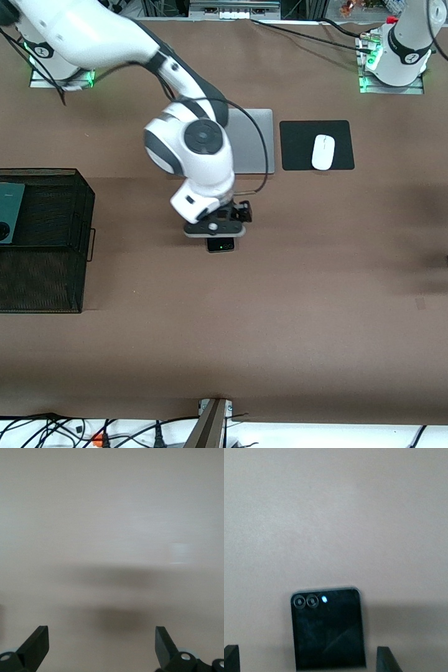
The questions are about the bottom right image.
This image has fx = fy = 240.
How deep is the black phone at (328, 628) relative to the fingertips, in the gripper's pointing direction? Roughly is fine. 7 centimetres
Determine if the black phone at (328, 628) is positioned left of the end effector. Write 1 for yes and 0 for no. 0
